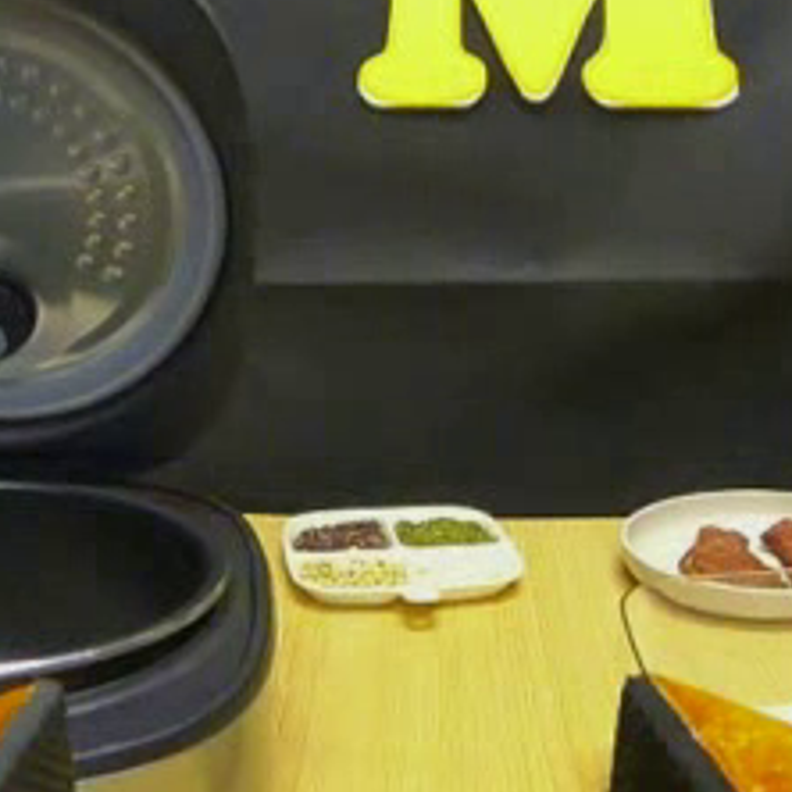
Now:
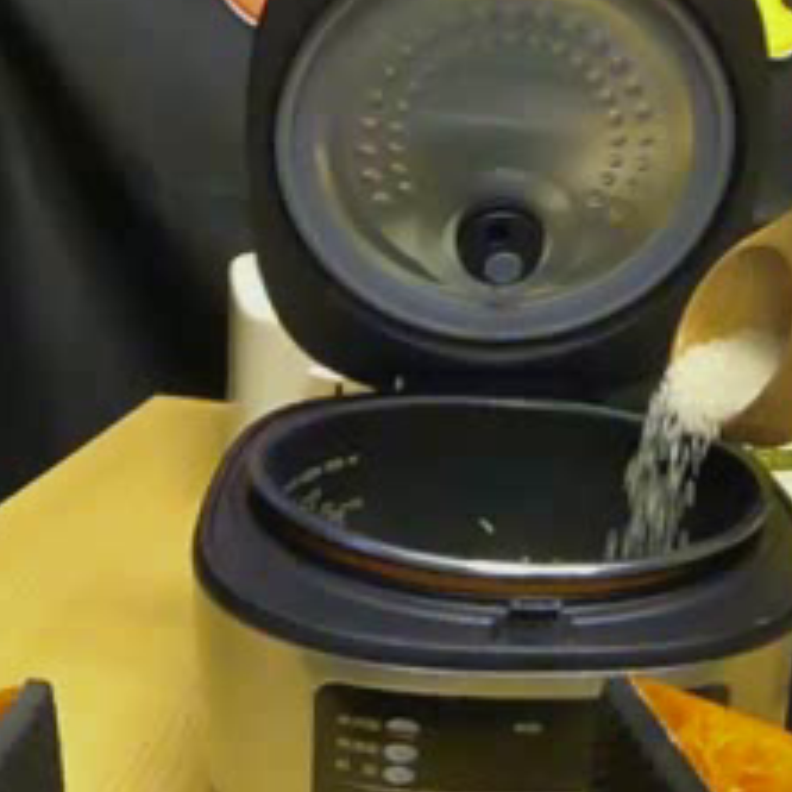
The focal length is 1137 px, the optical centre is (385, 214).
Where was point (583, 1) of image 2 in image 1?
[36, 48]
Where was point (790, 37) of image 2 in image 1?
[467, 85]
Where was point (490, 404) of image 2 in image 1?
out of view
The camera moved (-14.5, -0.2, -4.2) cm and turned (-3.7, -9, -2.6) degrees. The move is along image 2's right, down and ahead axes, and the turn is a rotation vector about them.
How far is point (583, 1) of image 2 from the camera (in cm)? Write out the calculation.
Same point in image 1: (36, 48)
Lens distortion: too large to triangulate
Depth ≈ 45.4 cm
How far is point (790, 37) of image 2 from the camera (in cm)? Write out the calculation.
Same point in image 1: (467, 85)
Lens distortion: too large to triangulate
Depth ≈ 102.1 cm
